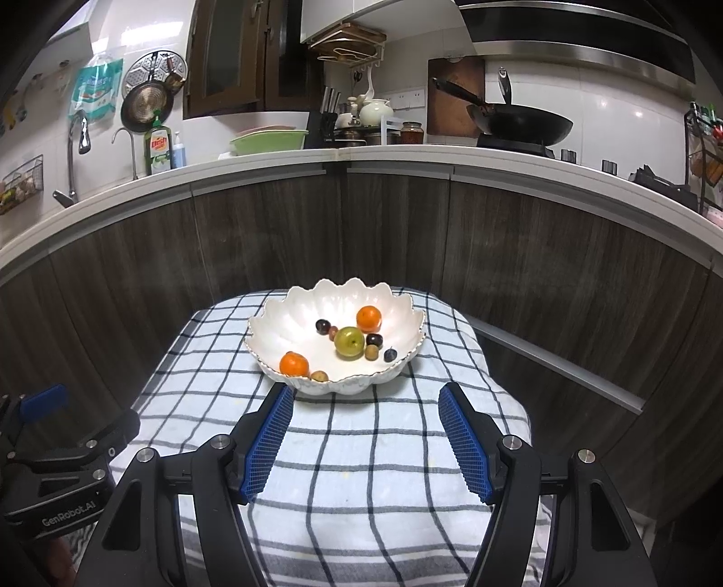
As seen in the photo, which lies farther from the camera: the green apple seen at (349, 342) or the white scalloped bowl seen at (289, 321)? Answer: the white scalloped bowl
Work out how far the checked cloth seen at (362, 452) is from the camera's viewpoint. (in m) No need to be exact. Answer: 0.30 m
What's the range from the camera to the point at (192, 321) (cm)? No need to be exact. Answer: 53 cm
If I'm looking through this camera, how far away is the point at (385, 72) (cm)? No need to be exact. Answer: 101 cm
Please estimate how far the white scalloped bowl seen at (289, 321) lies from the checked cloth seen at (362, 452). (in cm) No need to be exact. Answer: 29 cm
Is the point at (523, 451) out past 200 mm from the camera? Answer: nope
